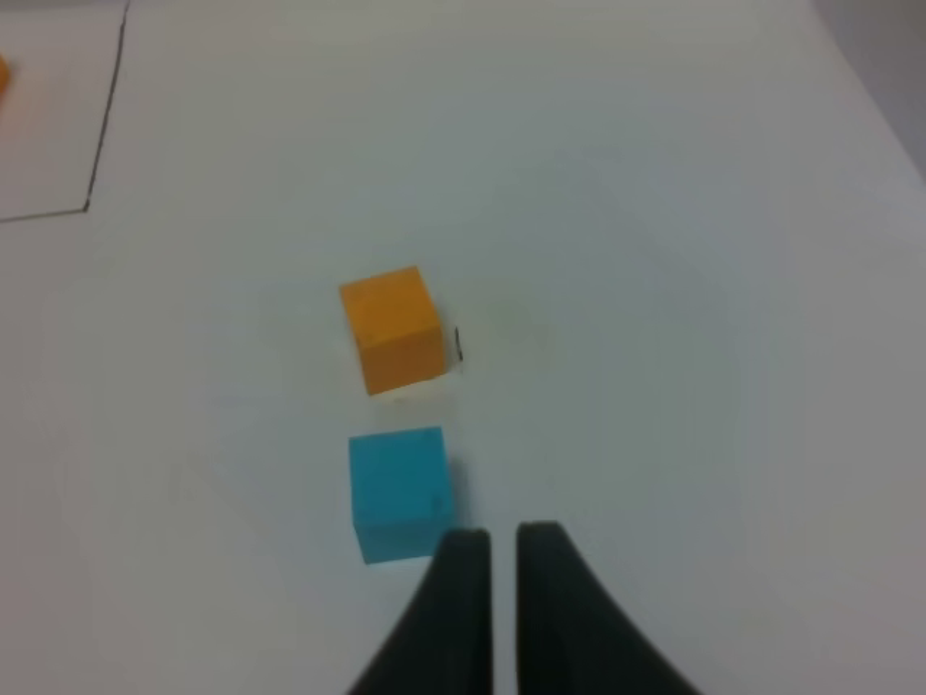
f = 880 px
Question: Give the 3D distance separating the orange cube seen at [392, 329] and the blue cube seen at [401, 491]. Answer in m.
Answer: 0.081 metres

